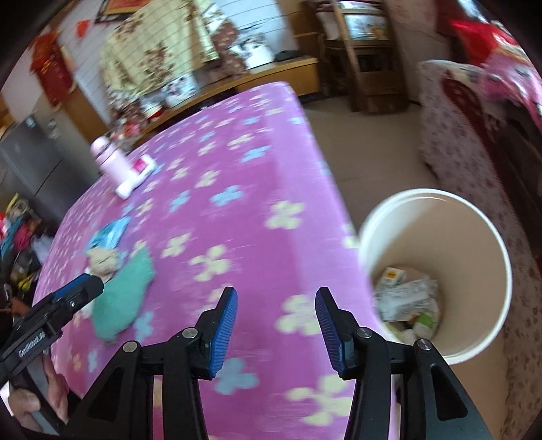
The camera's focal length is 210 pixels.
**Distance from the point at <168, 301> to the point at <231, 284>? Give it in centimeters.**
approximately 8.3 cm

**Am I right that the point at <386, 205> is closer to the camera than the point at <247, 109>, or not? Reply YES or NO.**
YES

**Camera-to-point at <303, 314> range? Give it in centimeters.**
approximately 16.0 cm

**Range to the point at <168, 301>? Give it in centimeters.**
approximately 20.8 cm

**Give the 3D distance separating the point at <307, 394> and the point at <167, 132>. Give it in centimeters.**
approximately 83.6 cm

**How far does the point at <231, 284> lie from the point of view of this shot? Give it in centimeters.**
approximately 19.6 cm

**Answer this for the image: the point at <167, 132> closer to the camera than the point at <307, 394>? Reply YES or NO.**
NO

